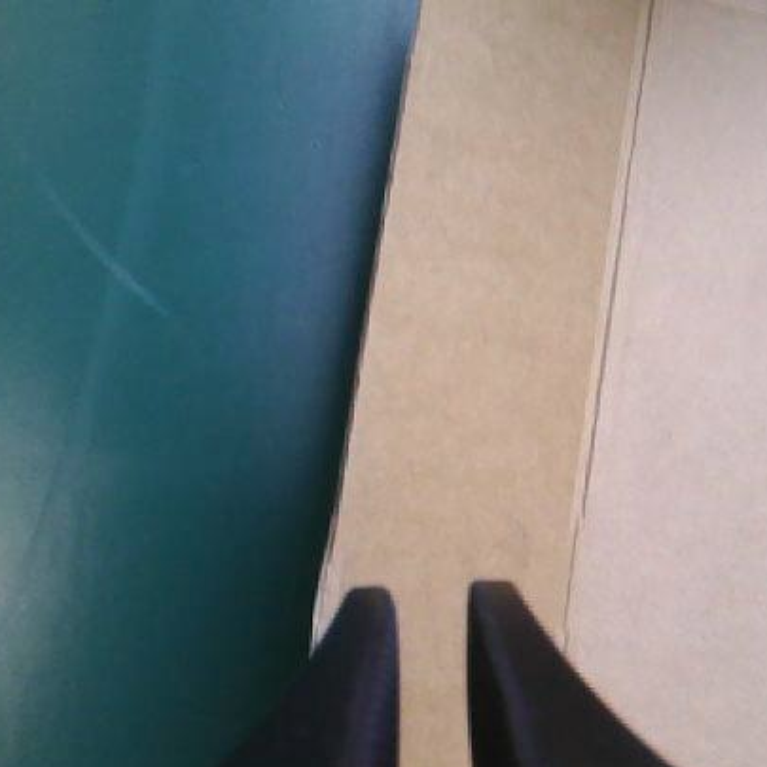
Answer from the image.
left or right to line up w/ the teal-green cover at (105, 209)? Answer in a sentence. The lateral correction needed for the teal-green cover at (105, 209) is to the left.
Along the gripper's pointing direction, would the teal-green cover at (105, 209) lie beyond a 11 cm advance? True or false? true
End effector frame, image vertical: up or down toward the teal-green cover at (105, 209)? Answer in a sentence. To point straight at the teal-green cover at (105, 209), the robot's hand shifts in its camera picture up.
